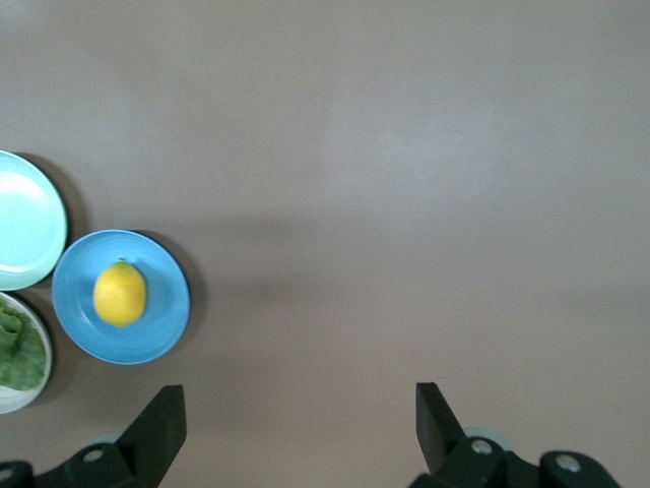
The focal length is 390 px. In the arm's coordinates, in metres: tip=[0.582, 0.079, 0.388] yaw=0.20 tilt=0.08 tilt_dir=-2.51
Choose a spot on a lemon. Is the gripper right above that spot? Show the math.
Lemon: at (120, 290)
Going straight down, the gripper lands at: (336, 246)
Error right in the picture ≈ -0.282 m
Error up in the picture ≈ -0.049 m
Picture right, in the arm's axes = (cos(yaw), sin(yaw)) = (cos(0.20), sin(0.20)) = (0.980, 0.199)
Picture up, in the arm's axes = (-sin(yaw), cos(yaw)) = (-0.199, 0.980)
Move = error right * picture right + error up * picture up = -0.282 * (0.980, 0.199) + (-0.049) * (-0.199, 0.980) = (-0.267, -0.104) m
New position = tip + move = (0.582, 0.079) + (-0.267, -0.104) = (0.315, -0.025) m
Length of the move = sqrt((-0.267)^2 + (-0.104)^2) = 0.287 m
Lined up (within 0.02 m)? 0.287 >= 0.02, so no
